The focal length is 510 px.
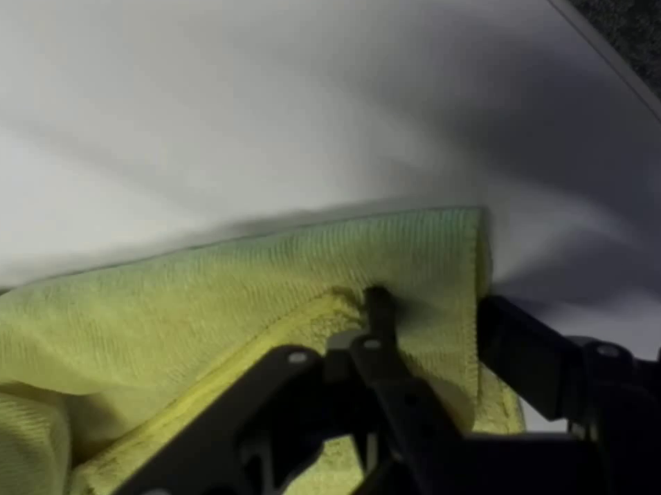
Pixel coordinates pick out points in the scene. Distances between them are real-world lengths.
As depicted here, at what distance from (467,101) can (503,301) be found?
2.43 inches

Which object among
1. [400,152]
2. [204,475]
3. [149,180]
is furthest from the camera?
[149,180]

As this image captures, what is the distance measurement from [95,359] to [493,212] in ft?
0.476

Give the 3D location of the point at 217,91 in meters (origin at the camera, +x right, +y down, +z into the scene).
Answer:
(-0.032, -0.045, 0.147)

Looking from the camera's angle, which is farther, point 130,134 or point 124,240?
point 124,240

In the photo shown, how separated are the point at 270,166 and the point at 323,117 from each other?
23mm

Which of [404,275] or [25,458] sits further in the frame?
[25,458]

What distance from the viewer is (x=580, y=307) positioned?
15.6cm

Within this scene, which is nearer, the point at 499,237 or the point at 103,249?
the point at 499,237

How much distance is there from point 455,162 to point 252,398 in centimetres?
8.4

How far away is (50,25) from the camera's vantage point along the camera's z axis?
0.488 ft

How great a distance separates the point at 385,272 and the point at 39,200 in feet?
0.407

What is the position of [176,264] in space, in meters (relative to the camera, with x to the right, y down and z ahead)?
(-0.052, 0.006, 0.172)

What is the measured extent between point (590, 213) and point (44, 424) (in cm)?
20.0

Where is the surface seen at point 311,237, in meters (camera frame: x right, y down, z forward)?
(-0.006, -0.003, 0.157)

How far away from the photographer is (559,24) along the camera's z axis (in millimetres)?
120

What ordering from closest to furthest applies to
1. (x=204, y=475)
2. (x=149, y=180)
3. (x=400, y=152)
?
1. (x=204, y=475)
2. (x=400, y=152)
3. (x=149, y=180)

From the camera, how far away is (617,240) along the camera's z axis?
142 mm

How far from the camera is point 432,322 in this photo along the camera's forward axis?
162 mm

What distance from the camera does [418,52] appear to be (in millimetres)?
130

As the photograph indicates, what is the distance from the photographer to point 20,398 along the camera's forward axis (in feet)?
0.630

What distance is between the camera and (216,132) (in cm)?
15.4

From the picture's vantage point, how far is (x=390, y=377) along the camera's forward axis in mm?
106
